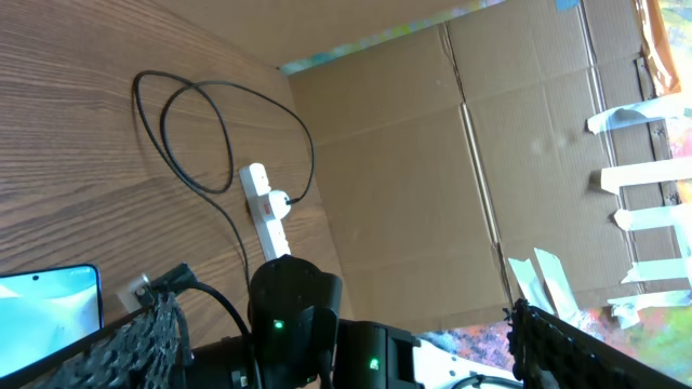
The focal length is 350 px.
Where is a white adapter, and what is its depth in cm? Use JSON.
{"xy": [267, 201], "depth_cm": 59.7}
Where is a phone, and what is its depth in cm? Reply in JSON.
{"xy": [51, 304], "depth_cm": 27.9}
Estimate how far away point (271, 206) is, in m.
0.595
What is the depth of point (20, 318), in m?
0.256
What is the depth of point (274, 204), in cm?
60.1
